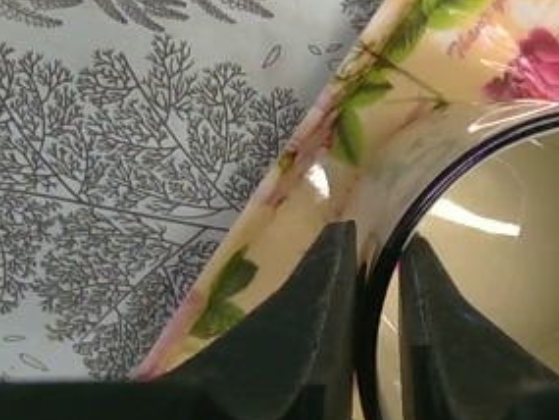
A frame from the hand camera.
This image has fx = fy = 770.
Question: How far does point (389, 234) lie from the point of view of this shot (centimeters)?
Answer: approximately 13.1 cm

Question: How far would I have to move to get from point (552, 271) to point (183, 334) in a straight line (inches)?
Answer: approximately 4.2 in

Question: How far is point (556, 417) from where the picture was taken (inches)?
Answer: approximately 1.4 in

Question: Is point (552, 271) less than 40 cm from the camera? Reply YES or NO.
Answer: YES

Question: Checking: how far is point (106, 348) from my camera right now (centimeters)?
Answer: approximately 24.3 cm

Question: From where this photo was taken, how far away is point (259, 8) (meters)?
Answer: approximately 0.204 m

